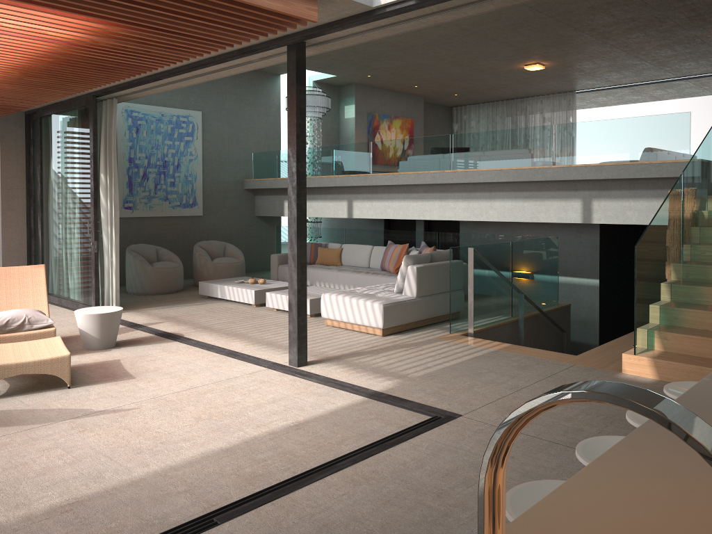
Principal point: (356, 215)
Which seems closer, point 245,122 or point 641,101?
point 245,122

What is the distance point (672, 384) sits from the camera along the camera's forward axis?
9.63 ft

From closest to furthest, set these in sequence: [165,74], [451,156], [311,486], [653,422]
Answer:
[653,422] < [311,486] < [165,74] < [451,156]

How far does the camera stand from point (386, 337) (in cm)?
677

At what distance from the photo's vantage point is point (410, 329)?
717cm

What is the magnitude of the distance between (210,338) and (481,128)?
12573mm

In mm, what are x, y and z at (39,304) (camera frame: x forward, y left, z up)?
(6602, 3403, -954)

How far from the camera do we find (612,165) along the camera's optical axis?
7605 millimetres

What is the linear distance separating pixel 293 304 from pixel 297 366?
0.55 m

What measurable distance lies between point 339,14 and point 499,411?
3197mm

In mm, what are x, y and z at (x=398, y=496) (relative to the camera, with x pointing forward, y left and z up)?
(3121, -217, -1429)

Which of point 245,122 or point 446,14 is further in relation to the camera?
point 245,122

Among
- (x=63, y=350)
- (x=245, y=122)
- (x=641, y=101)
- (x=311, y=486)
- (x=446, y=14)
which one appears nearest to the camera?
(x=311, y=486)

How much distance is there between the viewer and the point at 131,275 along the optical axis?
9954mm

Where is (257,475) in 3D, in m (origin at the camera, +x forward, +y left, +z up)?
(3.42, 0.55, -1.44)

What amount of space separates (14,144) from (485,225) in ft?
26.2

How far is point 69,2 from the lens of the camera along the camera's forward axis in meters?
3.86

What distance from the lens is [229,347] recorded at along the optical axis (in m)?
6.35

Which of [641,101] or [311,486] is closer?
[311,486]

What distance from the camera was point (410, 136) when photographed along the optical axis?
16.0 meters

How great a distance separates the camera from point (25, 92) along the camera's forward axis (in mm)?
7067

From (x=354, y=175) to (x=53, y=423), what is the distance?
7070 mm

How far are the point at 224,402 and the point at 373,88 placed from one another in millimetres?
11390
